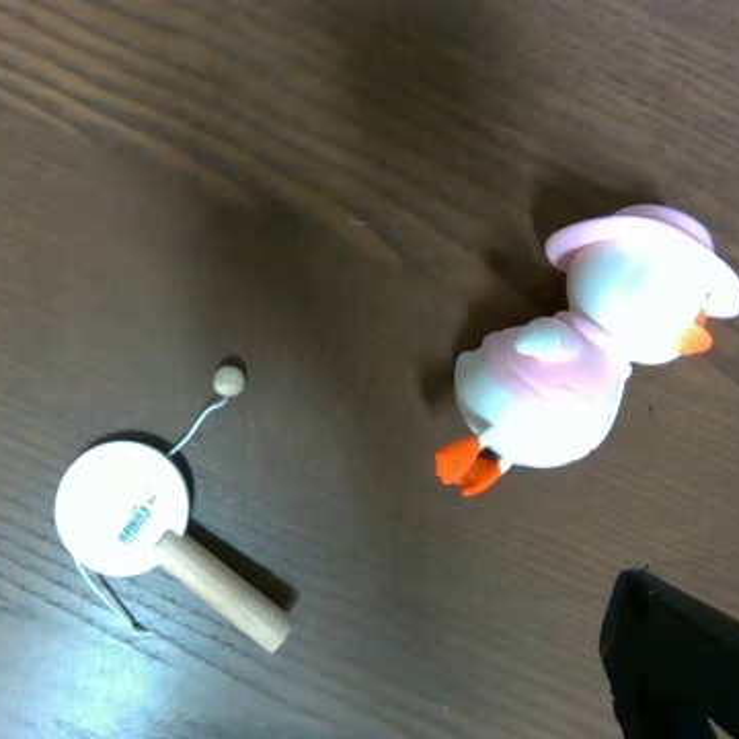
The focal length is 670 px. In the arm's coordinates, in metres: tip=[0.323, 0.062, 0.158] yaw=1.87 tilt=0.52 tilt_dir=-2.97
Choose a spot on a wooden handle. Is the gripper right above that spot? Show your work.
Wooden handle: at (196, 567)
Where the gripper would land: (240, 482)
Offset right in the image ≈ -0.016 m
Offset up in the image ≈ -0.031 m
Image right, in the arm's axes = (cos(yaw), sin(yaw)) = (cos(1.87), sin(1.87)) = (-0.295, 0.956)
Image up, in the arm's axes = (-sin(yaw), cos(yaw)) = (-0.956, -0.295)
Move = offset right * image right + offset up * image up = -0.016 * (-0.295, 0.956) + (-0.031) * (-0.956, -0.295) = (0.034, -0.006) m
Target = tip + move = (0.323, 0.062) + (0.034, -0.006) = (0.357, 0.056) m
Length of the move = sqrt(0.034^2 + (-0.006)^2) = 0.035 m
Lined up (within 0.02 m)? 0.035 >= 0.02, so no
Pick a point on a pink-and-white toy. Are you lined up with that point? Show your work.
Pink-and-white toy: at (542, 378)
Where the gripper would land: (240, 482)
Offset right in the image ≈ 0.099 m
Offset up in the image ≈ 0.040 m
Image right, in the arm's axes = (cos(yaw), sin(yaw)) = (cos(1.87), sin(1.87)) = (-0.295, 0.956)
Image up, in the arm's axes = (-sin(yaw), cos(yaw)) = (-0.956, -0.295)
Move = offset right * image right + offset up * image up = 0.099 * (-0.295, 0.956) + 0.040 * (-0.956, -0.295) = (-0.067, 0.083) m
Target = tip + move = (0.323, 0.062) + (-0.067, 0.083) = (0.256, 0.145) m
Length of the move = sqrt((-0.067)^2 + 0.083^2) = 0.107 m
Lined up (within 0.02 m)? 0.107 >= 0.02, so no
